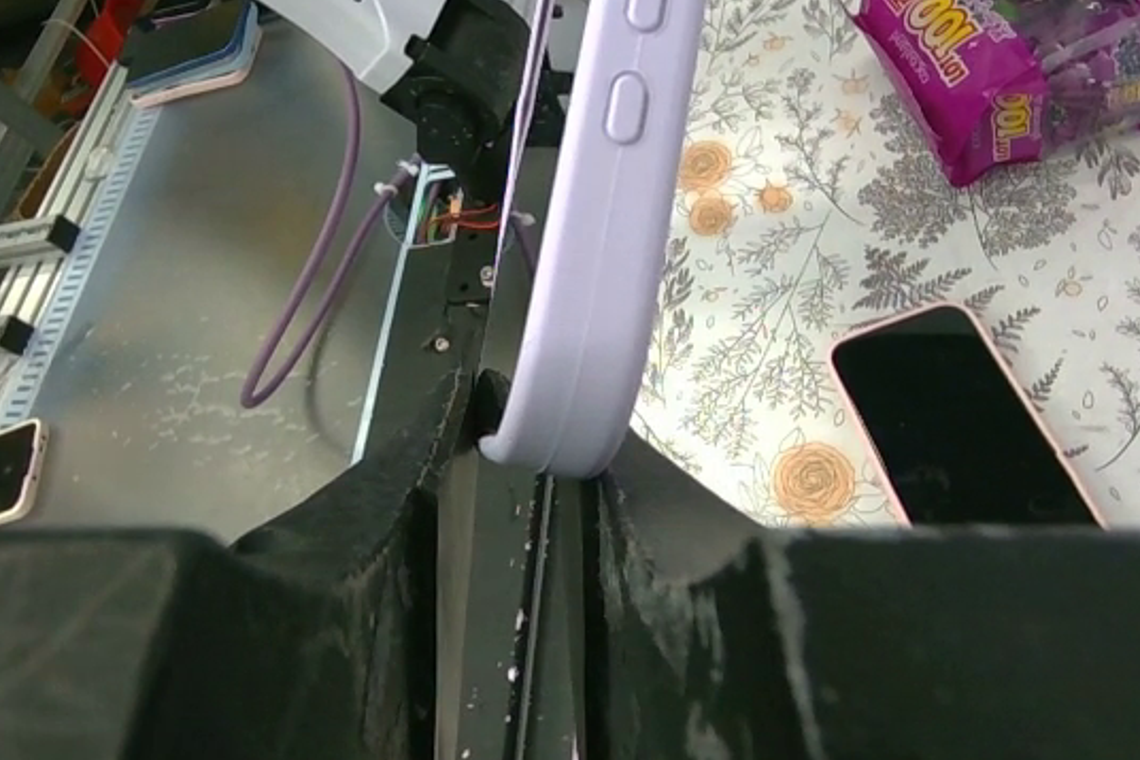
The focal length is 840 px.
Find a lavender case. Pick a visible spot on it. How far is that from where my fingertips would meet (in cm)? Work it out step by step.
Where the fingertips would meet: at (513, 390), depth ≈ 14.9 cm
Lavender case: at (592, 309), depth ≈ 8.1 cm
Forward = object depth - fingertip depth = 8.1 - 14.9 = -6.8 cm
Right of the fingertips ≈ 0.8 cm
Down from the fingertips ≈ -1.7 cm
Total distance = sqrt(forward^2 + right^2 + down^2) = sqrt((-6.8)^2 + 0.8^2 + (-1.7)^2) = 7.1 cm
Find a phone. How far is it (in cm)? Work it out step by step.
Location: (966, 452)
Edges: (885, 484), (1025, 399)
Apparent size = sqrt((1025 - 885)^2 + (484 - 399)^2) = 164 px
Physical size ≈ 7.5 cm
Distance from the camera = focal length * physical size / apparent size = 840 * 7.5 / 164 = 38.4 cm
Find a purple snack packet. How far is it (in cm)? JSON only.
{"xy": [1032, 37], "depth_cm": 40.1}
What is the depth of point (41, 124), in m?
2.214
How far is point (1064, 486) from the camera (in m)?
0.357
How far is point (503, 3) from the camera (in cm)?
48.4
